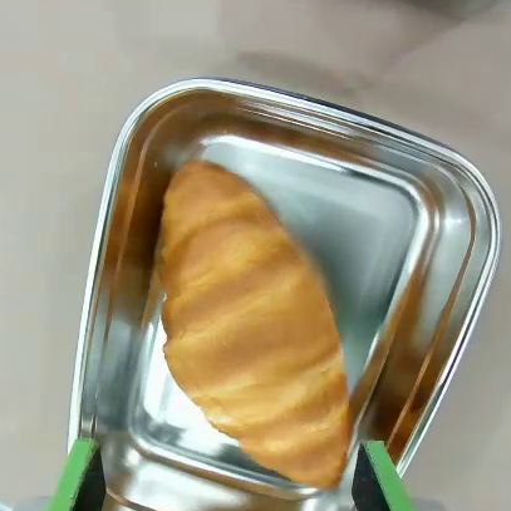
1. The steel container seen at [440, 231] is how far from the croissant seen at [251, 344]? (Unit: millimetres)
Around 86 mm, point to point.
2. To pick up the croissant seen at [251, 344], how wide is it across? (Unit: millimetres)
66 mm, roughly.
3. Estimate the physical length of the croissant seen at [251, 344] from the picture. (Unit: millimetres)
It measures roughly 132 mm.
4. Range to the croissant seen at [251, 344]? (Unit: millimetres)
The croissant seen at [251, 344] sits about 159 mm away.
